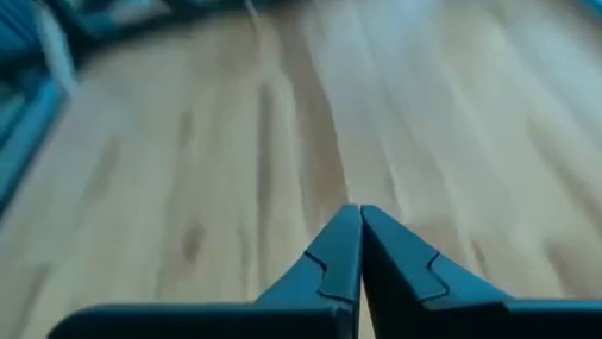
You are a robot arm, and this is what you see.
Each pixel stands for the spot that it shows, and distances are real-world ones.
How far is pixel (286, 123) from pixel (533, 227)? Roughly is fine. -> Straight line: 27 cm.
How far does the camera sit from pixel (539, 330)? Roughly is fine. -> 3 cm, roughly.
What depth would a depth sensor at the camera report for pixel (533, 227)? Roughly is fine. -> It's about 28 cm away.
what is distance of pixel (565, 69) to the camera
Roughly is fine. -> Maybe 36 cm.
